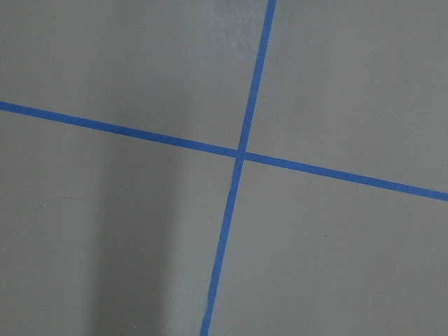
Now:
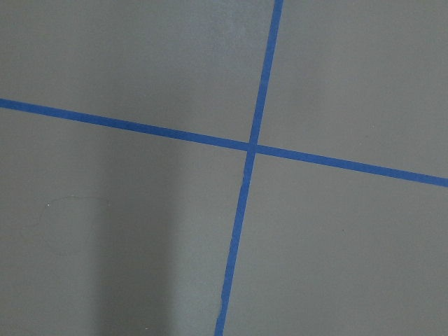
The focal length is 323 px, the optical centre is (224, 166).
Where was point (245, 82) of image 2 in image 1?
[235, 92]
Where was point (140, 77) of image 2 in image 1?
[136, 85]
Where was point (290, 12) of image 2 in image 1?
[279, 27]
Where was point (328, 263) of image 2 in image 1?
[311, 267]
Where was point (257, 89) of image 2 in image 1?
[247, 100]
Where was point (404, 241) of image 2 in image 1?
[385, 248]
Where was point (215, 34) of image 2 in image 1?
[208, 46]
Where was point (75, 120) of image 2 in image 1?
[73, 124]
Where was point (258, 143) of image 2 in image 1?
[246, 150]
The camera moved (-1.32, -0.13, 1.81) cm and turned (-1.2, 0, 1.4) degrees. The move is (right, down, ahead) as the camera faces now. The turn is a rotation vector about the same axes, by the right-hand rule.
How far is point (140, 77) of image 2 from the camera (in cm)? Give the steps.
Match in image 1: (136, 85)
Lens distortion: small
Corrected for the turn = (136, 85) rotated by (1.2, 0, -1.4) degrees = (133, 80)
Parallax in x = 133 − 140 = -7 px, too small to triangulate
Depth by eye ≈ 37.7 cm
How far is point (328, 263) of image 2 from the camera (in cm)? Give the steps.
Match in image 1: (311, 267)
Lens distortion: small
Corrected for the turn = (311, 267) rotated by (1.2, 0, -1.4) degrees = (313, 257)
Parallax in x = 313 − 328 = -15 px
Pixels from centre = 313 − 224 = 89 px
Depth = (focal length × move right − pixels from centre × move ahead) / parallax = (323 × (-1.32) − 89 × 1.81) / (-15) = (-426.36 − 161.09) / (-15) = -587.45 / (-15) = 39.2 cm
